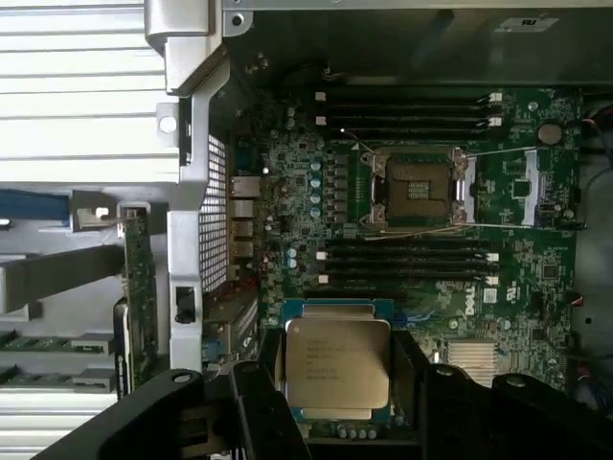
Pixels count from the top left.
### depth from camera for the spot at pixel x=467, y=208
[a] 65.3cm
[b] 33.0cm
[c] 129.2cm
[d] 255.6cm
[b]

### Please tell me the depth of the spot at pixel x=336, y=333 as seen from the camera.
[a] 13.7cm
[b] 29.9cm
[c] 6.3cm
[a]

### In three-dimensional space, how far apart are the spot at pixel x=162, y=391 and the spot at pixel x=123, y=76?
[a] 35.8cm
[b] 76.1cm
[c] 161.8cm
[d] 16.8cm
[a]

### The spot at pixel x=459, y=264 — depth?
[a] 33.9cm
[b] 20.6cm
[c] 12.5cm
[d] 7.6cm
[a]

### The spot at pixel x=459, y=264 and the spot at pixel x=336, y=333: distance?
[a] 23.9cm
[b] 11.9cm
[a]

### What's the depth of the spot at pixel x=162, y=391 in this frame?
[a] 4.3cm
[b] 6.2cm
[c] 3.0cm
[d] 9.0cm
[d]

### Range to the spot at pixel x=304, y=381?
[a] 58.9cm
[b] 122.3cm
[c] 13.7cm
[d] 28.4cm
[c]

